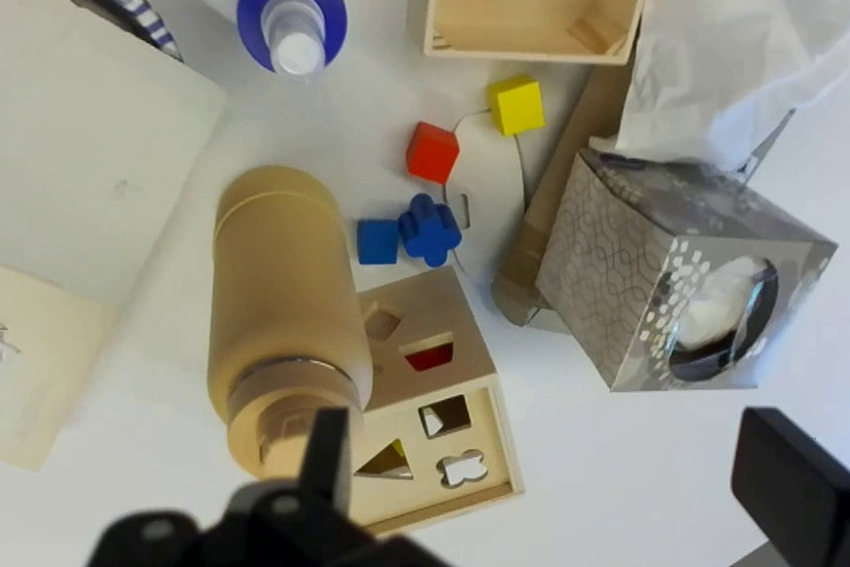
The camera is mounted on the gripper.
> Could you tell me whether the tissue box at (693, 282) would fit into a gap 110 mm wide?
No.
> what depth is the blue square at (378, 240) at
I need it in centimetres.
54
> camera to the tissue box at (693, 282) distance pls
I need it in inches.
17
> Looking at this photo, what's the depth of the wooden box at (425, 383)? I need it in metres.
0.49
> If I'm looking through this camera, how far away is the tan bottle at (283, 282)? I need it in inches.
16
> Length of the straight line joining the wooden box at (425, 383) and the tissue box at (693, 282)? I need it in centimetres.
18
